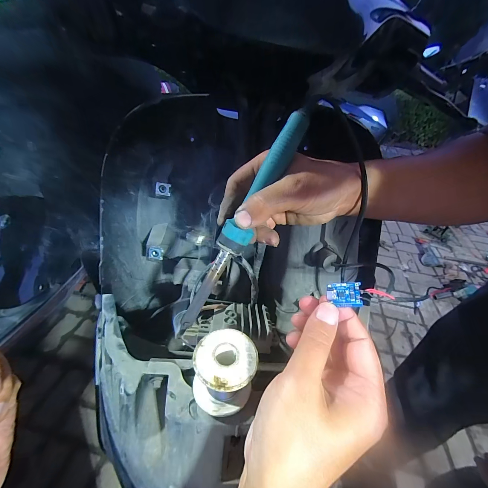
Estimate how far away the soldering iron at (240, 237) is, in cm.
21.4
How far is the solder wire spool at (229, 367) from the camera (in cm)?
21.6
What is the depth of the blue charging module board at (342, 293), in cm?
20.1
